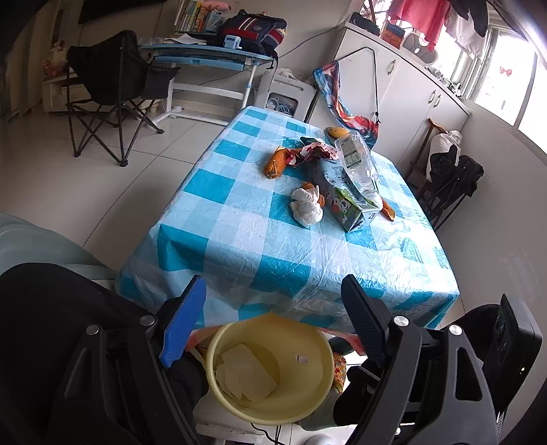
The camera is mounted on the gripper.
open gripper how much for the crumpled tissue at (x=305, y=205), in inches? 1.6 in.
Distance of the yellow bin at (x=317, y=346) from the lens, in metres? 0.345 m.
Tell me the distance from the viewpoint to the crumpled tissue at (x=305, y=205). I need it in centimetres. 26.0 cm.
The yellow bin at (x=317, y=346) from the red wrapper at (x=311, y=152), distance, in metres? 0.348 m.
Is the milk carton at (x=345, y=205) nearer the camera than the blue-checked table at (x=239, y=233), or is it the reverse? The blue-checked table.
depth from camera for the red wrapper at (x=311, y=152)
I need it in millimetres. 319 mm.
